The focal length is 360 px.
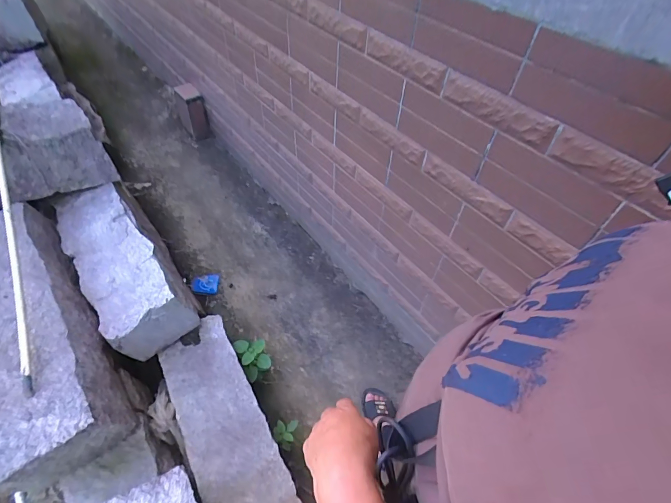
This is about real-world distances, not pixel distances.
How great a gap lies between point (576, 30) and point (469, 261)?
50.0 centimetres

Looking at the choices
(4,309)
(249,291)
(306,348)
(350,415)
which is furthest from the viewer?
(249,291)

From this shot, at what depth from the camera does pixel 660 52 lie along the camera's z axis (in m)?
0.44

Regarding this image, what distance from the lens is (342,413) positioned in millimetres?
392

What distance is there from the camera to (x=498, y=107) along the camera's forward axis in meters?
0.63

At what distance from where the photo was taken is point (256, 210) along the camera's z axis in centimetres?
167.6

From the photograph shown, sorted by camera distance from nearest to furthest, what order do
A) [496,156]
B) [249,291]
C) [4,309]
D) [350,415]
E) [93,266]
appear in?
[350,415], [496,156], [4,309], [93,266], [249,291]

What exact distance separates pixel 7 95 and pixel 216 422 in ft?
4.72

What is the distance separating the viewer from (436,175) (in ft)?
2.69

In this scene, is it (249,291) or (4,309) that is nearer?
(4,309)

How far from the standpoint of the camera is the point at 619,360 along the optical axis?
0.17m

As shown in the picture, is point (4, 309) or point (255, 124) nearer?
point (4, 309)

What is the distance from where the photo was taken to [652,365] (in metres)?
0.16

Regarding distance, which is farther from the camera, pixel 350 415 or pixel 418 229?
pixel 418 229

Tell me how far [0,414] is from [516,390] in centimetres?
93.7

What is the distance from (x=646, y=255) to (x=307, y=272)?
1307 mm

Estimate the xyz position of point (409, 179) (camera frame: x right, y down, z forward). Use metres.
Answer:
(0.189, -0.183, 0.915)

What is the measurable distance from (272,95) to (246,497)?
3.834ft

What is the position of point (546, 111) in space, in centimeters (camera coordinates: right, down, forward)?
(33.9, -22.5, 57.6)

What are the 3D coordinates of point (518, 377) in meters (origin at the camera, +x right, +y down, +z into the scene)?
(0.104, 0.072, 0.205)

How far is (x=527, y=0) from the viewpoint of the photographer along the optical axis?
0.53 meters

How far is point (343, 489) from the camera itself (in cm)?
31.1

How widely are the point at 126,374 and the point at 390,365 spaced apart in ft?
2.70
